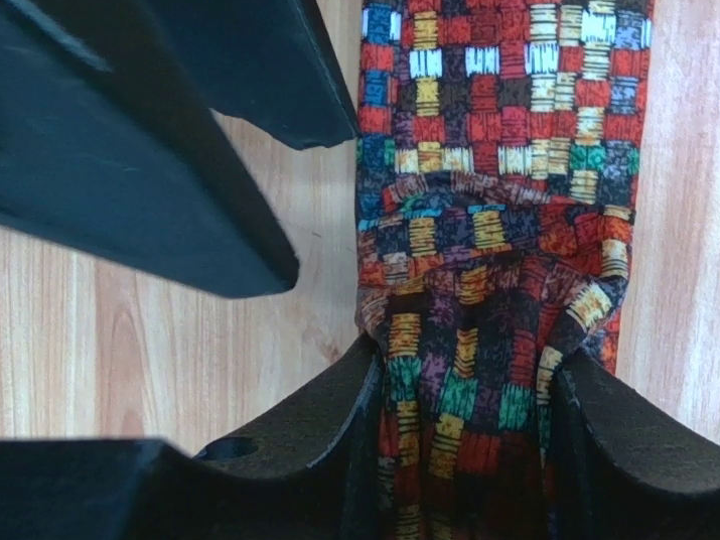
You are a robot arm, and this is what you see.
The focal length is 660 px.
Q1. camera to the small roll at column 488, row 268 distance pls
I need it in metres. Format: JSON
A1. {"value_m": 0.136}

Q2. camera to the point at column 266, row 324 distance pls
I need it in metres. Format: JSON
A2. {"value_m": 0.174}

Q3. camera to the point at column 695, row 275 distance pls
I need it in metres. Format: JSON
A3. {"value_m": 0.141}

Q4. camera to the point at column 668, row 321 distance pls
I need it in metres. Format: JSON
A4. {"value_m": 0.144}

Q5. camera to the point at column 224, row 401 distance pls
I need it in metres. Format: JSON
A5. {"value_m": 0.180}

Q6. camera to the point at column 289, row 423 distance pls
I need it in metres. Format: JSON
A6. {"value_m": 0.087}

